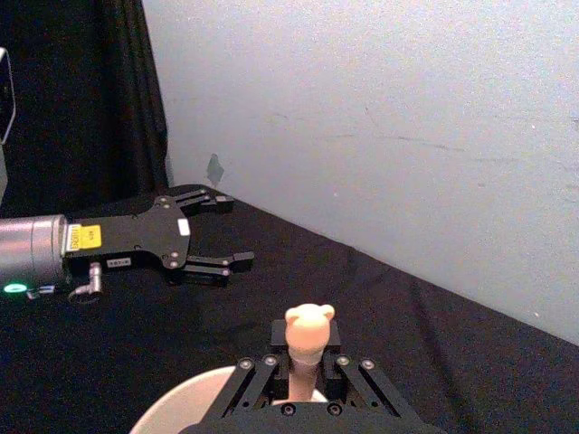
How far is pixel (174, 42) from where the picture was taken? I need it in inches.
29.6 inches
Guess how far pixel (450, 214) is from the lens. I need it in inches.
16.8 inches
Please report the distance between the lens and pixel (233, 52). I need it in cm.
62.5 centimetres
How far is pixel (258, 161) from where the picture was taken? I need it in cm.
66.4 centimetres
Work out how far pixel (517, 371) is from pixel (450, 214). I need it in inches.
7.0 inches
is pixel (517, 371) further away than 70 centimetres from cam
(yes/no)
no
